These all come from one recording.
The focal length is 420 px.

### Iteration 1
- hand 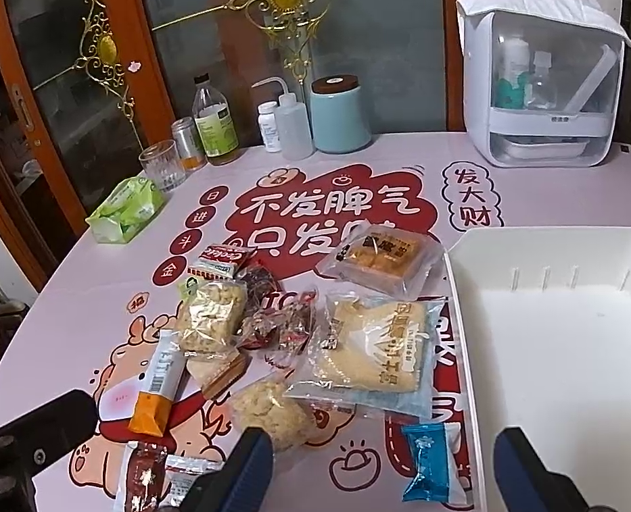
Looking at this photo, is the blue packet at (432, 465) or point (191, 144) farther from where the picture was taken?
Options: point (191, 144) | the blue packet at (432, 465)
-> point (191, 144)

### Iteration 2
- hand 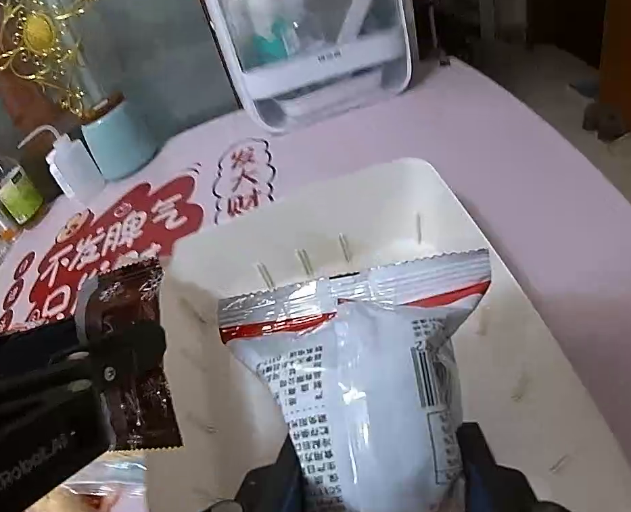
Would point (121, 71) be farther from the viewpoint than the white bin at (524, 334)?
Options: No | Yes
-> Yes
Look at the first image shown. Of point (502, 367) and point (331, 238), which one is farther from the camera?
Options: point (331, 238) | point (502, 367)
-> point (331, 238)
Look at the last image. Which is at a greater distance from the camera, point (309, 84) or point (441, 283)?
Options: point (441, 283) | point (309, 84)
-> point (309, 84)

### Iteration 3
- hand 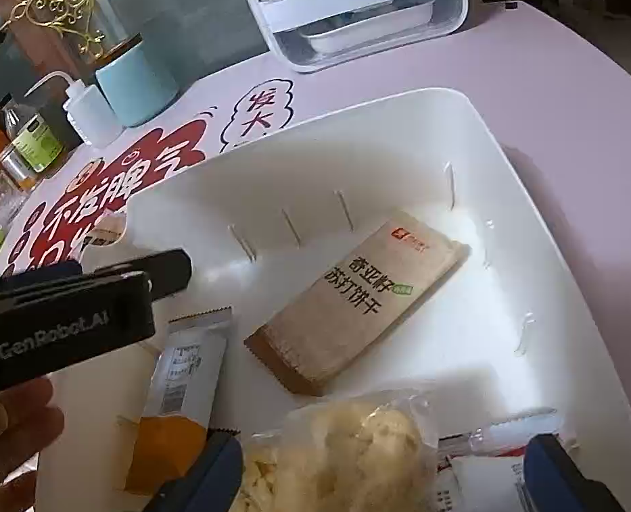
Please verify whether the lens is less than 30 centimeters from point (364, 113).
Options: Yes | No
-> Yes
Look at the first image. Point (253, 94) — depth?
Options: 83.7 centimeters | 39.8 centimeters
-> 83.7 centimeters
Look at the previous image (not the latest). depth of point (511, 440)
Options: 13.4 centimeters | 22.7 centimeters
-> 22.7 centimeters
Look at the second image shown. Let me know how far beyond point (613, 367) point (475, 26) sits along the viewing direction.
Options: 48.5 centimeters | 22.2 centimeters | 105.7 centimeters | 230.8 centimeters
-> 230.8 centimeters
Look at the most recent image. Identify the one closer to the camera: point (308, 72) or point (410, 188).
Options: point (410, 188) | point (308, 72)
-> point (410, 188)
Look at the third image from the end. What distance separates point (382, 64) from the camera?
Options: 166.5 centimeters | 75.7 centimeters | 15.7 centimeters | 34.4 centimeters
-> 75.7 centimeters
